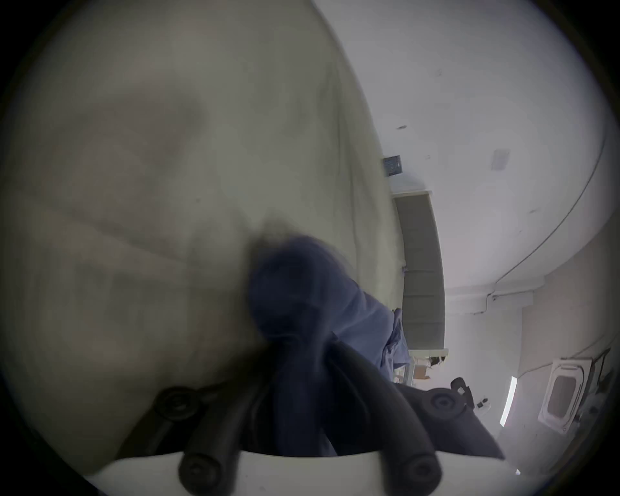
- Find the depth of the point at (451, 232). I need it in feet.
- about 5.7 feet
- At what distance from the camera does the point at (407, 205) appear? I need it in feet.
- about 4.0 feet
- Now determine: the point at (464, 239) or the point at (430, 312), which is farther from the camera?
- the point at (464, 239)
